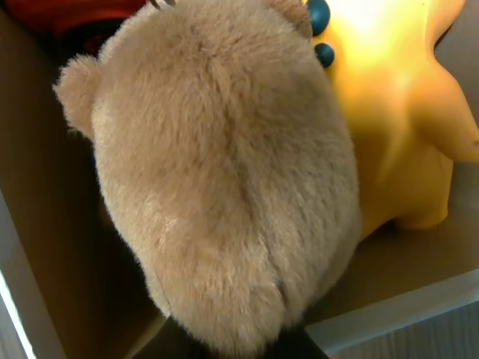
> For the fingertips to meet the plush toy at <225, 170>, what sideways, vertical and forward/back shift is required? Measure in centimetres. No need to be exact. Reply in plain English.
Travel 0cm left, 4cm up and 1cm back.
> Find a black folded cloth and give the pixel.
I can't tell, because I don't see any black folded cloth.
